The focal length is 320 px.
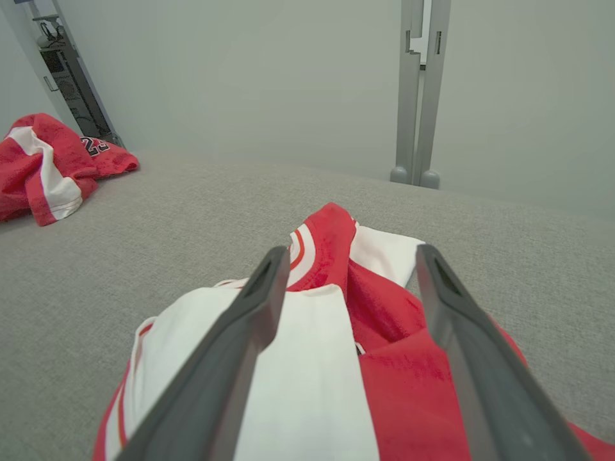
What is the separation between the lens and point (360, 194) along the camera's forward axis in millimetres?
371

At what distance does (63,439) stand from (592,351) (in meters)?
0.33

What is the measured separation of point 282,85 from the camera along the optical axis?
71.3cm

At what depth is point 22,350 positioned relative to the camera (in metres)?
0.26

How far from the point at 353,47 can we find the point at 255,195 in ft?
1.30

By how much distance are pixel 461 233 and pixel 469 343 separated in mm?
246

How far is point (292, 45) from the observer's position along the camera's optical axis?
0.65 metres

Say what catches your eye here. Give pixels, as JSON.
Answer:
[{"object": "white panel", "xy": [309, 378]}]

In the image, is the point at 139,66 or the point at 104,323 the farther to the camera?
the point at 139,66

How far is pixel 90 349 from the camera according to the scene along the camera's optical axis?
0.24 meters

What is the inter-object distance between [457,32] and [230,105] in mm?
545

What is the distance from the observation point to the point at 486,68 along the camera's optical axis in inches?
19.72

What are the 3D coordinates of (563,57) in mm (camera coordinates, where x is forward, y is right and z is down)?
(438, 392, -268)

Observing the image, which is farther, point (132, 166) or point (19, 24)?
point (19, 24)

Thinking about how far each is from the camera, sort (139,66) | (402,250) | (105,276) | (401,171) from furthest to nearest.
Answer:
(139,66) → (401,171) → (105,276) → (402,250)

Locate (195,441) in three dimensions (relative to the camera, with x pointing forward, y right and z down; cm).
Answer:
(5.5, -1.9, 3.6)

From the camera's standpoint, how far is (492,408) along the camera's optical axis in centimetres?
5.7

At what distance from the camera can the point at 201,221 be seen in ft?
1.15
